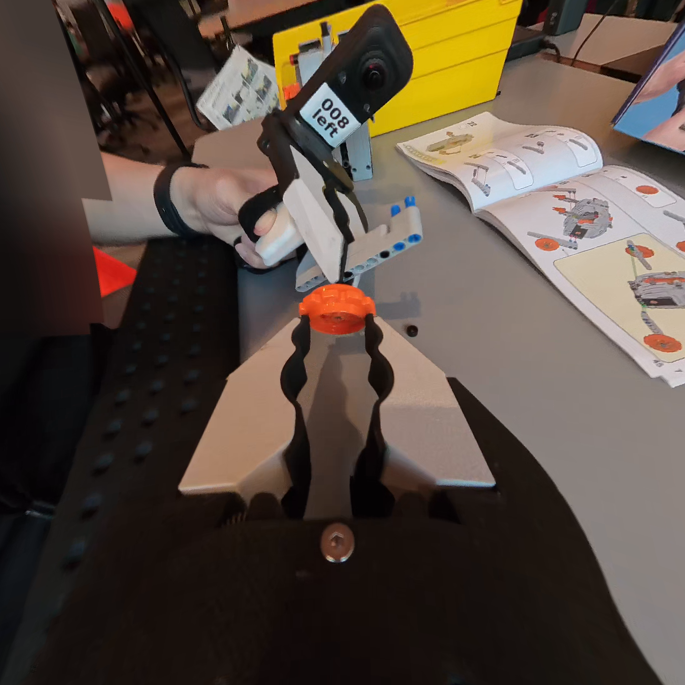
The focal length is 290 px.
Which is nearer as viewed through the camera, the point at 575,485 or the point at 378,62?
the point at 575,485

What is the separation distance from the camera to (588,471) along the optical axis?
0.134 m

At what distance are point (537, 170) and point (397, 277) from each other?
0.166 metres

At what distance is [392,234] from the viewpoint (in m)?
0.139

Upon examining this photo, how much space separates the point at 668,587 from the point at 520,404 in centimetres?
8.1

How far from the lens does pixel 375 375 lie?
0.355 feet

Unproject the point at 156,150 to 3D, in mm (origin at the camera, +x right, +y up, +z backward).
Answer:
(-1893, 1955, -2924)

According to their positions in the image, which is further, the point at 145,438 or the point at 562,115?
the point at 562,115

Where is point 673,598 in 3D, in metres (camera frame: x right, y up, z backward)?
(0.123, -0.095, -0.107)

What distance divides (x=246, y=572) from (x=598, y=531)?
15.1 cm

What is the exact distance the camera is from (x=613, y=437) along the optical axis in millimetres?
140

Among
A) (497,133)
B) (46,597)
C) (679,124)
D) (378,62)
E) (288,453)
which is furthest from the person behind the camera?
(497,133)

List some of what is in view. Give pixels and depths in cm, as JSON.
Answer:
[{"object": "orange gear wheel", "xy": [335, 312], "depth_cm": 13.8}, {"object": "small black pin", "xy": [412, 330], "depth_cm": 20.1}, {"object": "open instruction booklet", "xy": [557, 222], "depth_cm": 22.0}, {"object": "beam", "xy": [370, 251], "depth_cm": 14.4}, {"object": "yellow bin", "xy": [438, 61], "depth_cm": 34.3}, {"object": "table", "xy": [501, 388], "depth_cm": 16.5}]

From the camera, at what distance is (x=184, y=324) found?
0.726 feet

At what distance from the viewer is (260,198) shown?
176 mm

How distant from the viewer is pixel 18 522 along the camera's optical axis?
160 mm

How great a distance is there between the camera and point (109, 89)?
2999mm

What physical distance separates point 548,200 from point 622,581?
0.249 m
